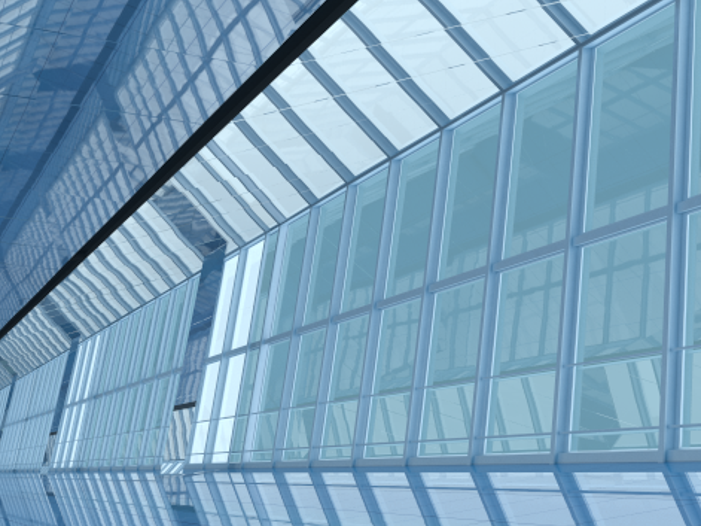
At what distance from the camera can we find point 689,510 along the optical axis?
773 centimetres

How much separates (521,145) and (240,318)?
734 inches

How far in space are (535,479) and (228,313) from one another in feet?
47.3

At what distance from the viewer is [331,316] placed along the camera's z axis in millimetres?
21670

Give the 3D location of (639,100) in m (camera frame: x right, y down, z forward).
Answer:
(10.24, -5.75, 44.73)

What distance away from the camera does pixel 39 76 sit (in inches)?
433

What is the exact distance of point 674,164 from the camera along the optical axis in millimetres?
12420

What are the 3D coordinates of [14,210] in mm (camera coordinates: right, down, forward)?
(-4458, -704, 16844)

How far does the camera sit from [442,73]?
532 inches

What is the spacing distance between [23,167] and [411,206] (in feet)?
87.8

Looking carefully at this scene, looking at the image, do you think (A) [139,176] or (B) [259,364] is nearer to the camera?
(A) [139,176]

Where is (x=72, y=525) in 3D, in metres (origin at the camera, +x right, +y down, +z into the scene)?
(-2.93, 2.66, 14.06)

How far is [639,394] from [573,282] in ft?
88.9

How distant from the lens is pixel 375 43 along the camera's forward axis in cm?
1073

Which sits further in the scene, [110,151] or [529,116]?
[529,116]

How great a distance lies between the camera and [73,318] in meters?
34.1

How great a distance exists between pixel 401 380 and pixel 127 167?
2377cm

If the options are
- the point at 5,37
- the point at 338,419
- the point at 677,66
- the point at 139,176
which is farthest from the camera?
the point at 338,419

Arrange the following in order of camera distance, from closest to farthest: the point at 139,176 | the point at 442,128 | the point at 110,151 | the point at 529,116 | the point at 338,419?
the point at 110,151, the point at 139,176, the point at 442,128, the point at 338,419, the point at 529,116

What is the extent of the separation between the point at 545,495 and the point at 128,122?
17.2 feet

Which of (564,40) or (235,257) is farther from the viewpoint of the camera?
(235,257)

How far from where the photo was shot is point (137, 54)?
10.3 m

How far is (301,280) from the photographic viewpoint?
2365 cm
